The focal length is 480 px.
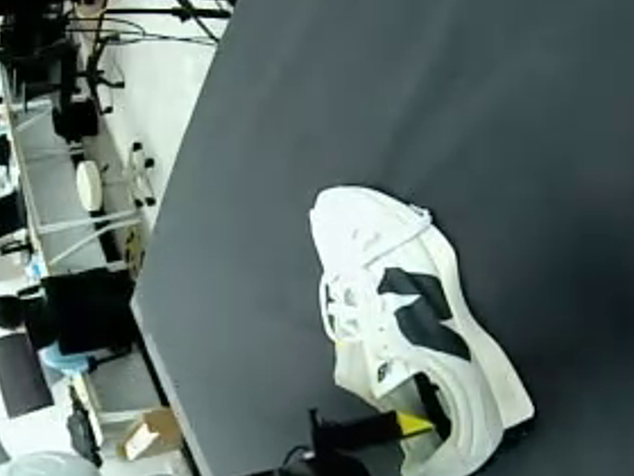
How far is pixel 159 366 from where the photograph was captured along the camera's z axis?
3.657 feet

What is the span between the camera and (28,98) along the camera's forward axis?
2.808 metres

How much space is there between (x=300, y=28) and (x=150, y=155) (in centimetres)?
261.5

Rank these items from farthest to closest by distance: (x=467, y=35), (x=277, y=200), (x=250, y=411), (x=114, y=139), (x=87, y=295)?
(x=114, y=139), (x=87, y=295), (x=250, y=411), (x=277, y=200), (x=467, y=35)

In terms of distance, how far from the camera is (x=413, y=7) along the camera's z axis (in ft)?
1.311

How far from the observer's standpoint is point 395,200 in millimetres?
442

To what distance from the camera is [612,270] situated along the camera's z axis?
0.989 feet

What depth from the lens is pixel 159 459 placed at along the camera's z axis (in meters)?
3.040

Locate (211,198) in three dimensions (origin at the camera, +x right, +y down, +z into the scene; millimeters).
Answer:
(-163, -66, 745)

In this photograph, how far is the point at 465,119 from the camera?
1.265ft

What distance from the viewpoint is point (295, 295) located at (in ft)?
2.010

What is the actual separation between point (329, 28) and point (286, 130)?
140 millimetres

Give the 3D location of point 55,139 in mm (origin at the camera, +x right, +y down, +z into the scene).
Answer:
(-2354, -1051, 3957)

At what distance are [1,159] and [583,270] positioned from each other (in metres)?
4.188

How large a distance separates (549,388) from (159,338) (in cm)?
92.7

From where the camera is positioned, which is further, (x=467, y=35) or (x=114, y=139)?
(x=114, y=139)

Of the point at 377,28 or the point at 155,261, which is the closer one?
the point at 377,28

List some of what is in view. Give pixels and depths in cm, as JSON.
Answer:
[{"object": "shoe", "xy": [410, 332], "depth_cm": 36.6}]
